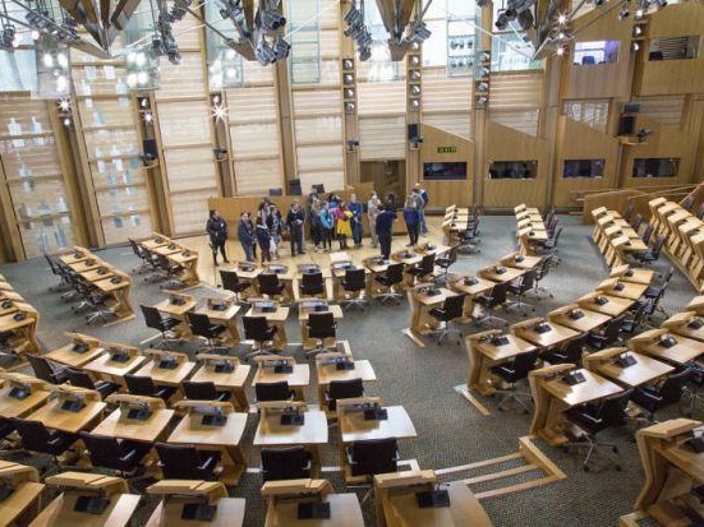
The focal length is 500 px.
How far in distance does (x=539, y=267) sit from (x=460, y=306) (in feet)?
9.96

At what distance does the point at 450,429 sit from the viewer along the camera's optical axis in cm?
695

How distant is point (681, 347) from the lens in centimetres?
717

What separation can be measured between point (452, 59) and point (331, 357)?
14.0m

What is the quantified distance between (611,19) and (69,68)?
1768 centimetres

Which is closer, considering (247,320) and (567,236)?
(247,320)

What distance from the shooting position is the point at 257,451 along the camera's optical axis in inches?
260

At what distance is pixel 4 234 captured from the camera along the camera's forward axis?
52.1 ft

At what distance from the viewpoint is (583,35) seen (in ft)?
57.7

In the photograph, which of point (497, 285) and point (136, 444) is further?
point (497, 285)

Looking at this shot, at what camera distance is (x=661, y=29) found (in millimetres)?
17426

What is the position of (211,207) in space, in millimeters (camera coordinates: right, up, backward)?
(-4856, 1941, -17041)

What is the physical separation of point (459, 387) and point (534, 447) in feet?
6.03

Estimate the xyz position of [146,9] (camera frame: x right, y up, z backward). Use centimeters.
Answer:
(-620, 765, -1481)

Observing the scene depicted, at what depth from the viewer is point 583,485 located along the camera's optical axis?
5696 millimetres

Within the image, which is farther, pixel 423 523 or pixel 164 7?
pixel 164 7

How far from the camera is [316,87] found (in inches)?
719

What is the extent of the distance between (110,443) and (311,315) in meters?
4.01

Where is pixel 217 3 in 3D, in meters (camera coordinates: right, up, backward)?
(-2.09, 4.06, -7.70)

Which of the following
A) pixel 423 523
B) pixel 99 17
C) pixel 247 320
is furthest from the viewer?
pixel 247 320

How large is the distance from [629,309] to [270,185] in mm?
13166

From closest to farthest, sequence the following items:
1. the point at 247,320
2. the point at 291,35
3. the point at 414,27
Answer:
the point at 247,320 → the point at 414,27 → the point at 291,35

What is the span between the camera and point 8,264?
1585 centimetres
